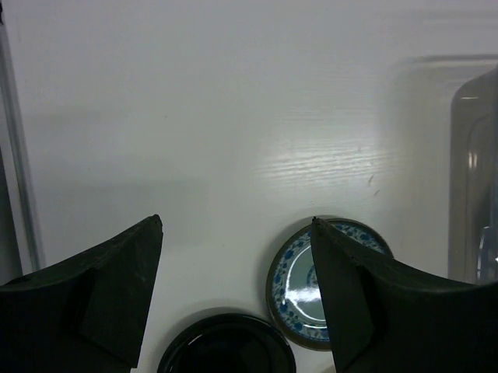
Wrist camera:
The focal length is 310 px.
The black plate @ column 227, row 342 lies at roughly 0.322 m from the camera.
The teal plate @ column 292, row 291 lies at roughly 0.337 m from the camera.
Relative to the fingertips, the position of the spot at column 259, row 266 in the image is lower.
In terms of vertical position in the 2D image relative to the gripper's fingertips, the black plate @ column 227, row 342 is further down.
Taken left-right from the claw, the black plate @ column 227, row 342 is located 0.019 m to the left.
